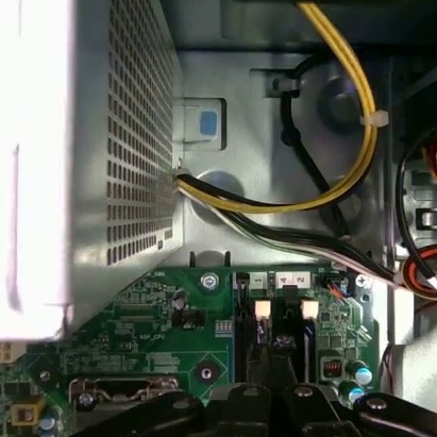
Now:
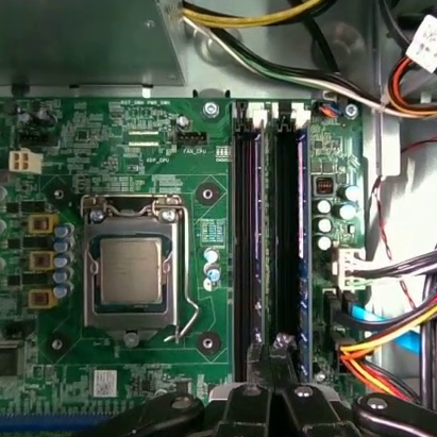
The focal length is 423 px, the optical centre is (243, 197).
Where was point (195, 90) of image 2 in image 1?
[192, 253]
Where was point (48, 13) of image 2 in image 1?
hidden
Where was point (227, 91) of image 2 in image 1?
[226, 254]
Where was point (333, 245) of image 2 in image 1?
hidden
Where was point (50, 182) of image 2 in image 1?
[36, 361]
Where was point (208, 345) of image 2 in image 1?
out of view
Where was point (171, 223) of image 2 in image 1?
hidden
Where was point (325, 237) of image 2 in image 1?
hidden
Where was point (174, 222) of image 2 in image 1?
hidden
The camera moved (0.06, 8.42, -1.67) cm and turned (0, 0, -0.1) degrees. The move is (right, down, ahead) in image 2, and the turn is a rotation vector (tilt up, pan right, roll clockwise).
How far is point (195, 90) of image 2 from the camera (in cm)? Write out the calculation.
Same point in image 1: (192, 253)
Lens distortion: small
With the camera's turn undone = (192, 253) rotated by (0, 0, 0.1) degrees = (192, 253)
Parallax in y = 253 - 90 = 163 px
Pixels from centre = 253 - 197 = 56 px
Depth = (focal length · move down - pixels from centre · move ahead) / parallax = (423 · 8.42 - 56 · (-1.67)) / 163 = (3561.66 - (-93.52)) / 163 = 3655.18 / 163 = 22.4 cm
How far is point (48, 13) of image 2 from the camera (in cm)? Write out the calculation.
Same point in image 1: hidden, so can't triangulate
Estimated depth ≈ 14.2 cm
